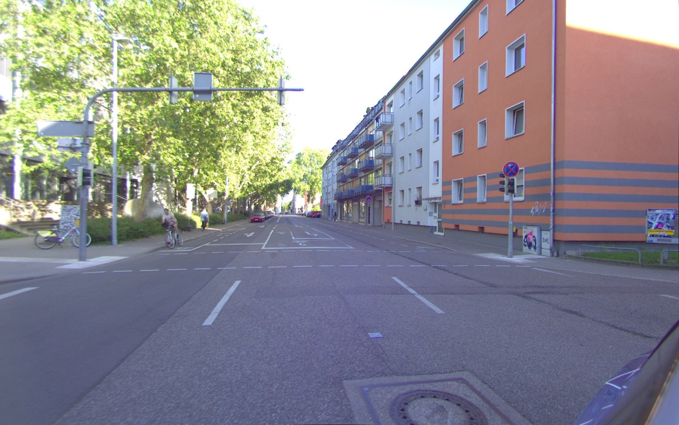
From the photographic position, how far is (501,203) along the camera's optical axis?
1638 centimetres

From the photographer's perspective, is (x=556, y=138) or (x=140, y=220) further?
(x=140, y=220)

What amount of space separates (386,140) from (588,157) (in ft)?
74.0

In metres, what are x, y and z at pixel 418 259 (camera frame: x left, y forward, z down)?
(-2.77, 11.71, 1.64)

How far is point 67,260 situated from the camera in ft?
35.9

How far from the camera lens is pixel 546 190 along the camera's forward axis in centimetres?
1363

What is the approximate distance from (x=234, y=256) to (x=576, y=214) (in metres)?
12.3

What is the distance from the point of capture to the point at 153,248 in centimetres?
1468

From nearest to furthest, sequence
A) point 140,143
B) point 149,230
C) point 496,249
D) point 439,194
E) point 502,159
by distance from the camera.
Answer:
point 496,249, point 502,159, point 149,230, point 439,194, point 140,143

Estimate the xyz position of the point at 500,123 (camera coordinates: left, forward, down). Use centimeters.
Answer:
(-779, 1654, -383)

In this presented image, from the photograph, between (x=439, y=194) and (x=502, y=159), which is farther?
(x=439, y=194)

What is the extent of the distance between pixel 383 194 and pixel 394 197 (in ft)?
11.3

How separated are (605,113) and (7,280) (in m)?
18.7

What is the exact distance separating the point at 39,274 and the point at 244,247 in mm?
7553

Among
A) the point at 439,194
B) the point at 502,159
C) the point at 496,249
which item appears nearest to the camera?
the point at 496,249

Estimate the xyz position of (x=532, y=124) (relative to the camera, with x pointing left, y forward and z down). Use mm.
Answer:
(-8103, 14377, -3321)

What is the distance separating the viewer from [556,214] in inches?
513

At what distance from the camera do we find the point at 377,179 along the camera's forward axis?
33498mm

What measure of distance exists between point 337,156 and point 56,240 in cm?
5415

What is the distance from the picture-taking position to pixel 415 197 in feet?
87.9

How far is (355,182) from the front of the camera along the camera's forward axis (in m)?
49.9

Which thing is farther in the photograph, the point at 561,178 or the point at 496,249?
the point at 496,249

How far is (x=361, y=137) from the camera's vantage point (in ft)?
136
